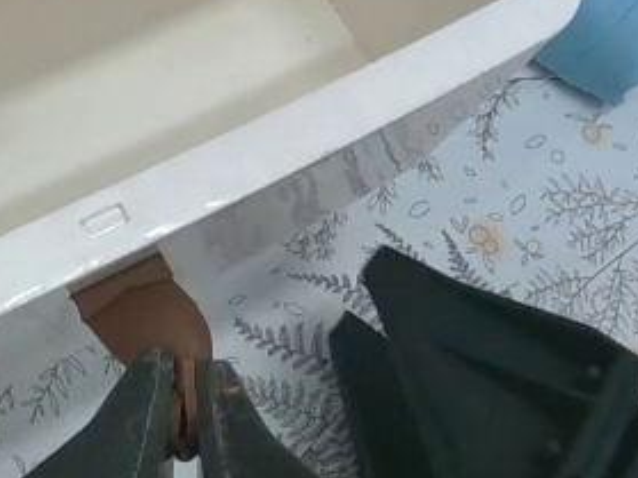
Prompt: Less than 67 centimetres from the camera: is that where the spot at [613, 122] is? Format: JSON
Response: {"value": true}

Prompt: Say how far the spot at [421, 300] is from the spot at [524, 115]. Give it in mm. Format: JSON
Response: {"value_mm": 153}

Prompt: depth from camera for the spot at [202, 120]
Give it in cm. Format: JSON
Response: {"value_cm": 25.1}

